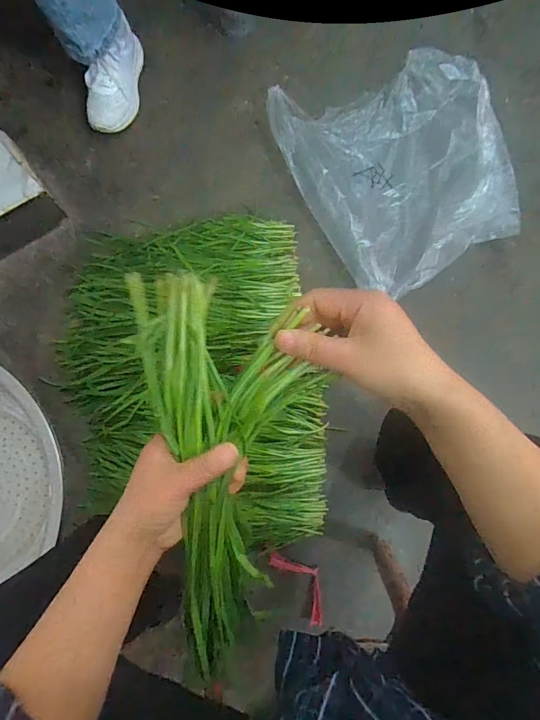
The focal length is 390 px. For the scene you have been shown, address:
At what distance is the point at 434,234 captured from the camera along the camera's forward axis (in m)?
0.806

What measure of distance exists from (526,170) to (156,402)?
3.575ft

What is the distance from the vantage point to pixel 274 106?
858 millimetres

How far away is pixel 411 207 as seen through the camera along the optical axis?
2.819 feet

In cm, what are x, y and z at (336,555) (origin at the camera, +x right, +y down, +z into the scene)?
(13.1, 38.5, 77.8)

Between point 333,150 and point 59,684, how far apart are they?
92.5 centimetres

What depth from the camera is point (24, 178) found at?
694mm

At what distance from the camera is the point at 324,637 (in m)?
0.452

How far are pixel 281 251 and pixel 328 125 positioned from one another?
319 millimetres

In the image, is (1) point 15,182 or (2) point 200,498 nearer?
(2) point 200,498

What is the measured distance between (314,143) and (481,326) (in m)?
0.555

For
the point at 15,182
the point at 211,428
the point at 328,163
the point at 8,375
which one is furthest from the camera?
the point at 328,163

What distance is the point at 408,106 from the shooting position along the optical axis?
2.875ft

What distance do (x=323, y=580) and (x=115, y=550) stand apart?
0.611 m

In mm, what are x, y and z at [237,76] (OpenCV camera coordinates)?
(-76, -670, 933)

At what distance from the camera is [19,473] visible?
746 mm

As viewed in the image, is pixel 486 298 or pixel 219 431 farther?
pixel 486 298

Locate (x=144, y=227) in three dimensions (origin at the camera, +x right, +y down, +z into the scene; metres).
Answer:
(-0.277, -0.292, 0.872)

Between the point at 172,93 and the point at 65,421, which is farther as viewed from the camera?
the point at 172,93

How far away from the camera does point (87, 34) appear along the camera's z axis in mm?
726

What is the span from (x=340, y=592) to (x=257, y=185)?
0.842 meters

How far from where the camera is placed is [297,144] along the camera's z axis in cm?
84.3

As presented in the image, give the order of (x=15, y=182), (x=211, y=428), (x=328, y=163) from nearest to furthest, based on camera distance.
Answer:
(x=211, y=428), (x=15, y=182), (x=328, y=163)
